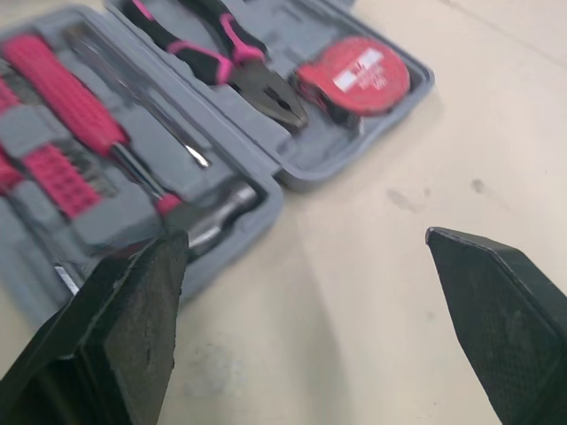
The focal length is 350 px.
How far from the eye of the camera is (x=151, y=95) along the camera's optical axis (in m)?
0.189

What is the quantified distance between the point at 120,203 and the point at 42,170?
0.045 meters

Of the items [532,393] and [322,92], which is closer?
[532,393]

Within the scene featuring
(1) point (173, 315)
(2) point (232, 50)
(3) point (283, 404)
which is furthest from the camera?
(2) point (232, 50)

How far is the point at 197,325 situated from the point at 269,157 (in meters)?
0.086

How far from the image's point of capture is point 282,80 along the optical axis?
203 mm

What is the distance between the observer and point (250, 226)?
157 mm

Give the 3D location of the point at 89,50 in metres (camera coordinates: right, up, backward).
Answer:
(-0.116, 0.098, -0.207)

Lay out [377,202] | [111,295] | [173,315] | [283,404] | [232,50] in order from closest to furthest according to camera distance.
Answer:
[111,295]
[173,315]
[283,404]
[377,202]
[232,50]

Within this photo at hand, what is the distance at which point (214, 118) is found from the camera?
0.182m

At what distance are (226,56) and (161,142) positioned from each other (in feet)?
0.254

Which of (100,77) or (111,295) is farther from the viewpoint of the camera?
(100,77)

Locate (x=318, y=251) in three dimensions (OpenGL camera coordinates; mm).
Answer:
(16, -17, -161)

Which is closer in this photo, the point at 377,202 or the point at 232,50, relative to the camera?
the point at 377,202

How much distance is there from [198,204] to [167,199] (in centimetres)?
1.7

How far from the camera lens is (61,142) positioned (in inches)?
6.91

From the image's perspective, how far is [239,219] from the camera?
6.32 inches

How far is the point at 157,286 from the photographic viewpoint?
2.90 inches

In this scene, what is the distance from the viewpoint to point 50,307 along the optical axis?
13.8cm

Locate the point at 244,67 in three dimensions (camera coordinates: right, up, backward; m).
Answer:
(-0.023, 0.087, -0.207)

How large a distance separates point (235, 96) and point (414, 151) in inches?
4.03

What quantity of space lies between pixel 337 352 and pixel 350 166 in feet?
0.307

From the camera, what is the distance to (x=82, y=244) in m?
0.150
